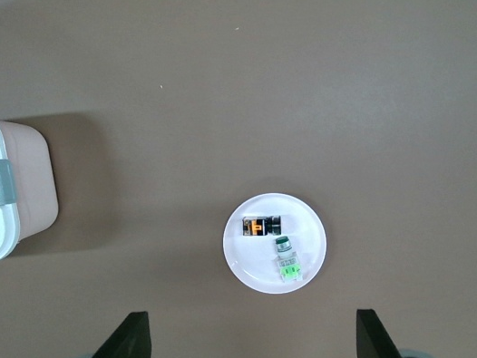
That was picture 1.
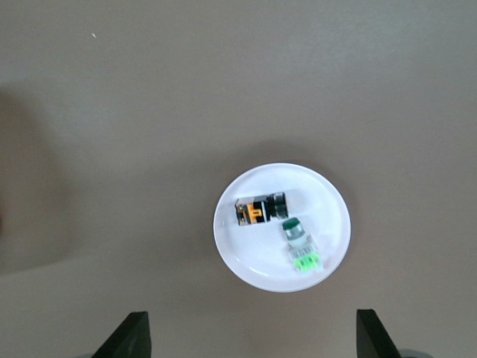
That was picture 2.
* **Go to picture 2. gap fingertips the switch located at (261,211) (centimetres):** 29
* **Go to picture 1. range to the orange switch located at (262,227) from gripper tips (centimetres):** 44
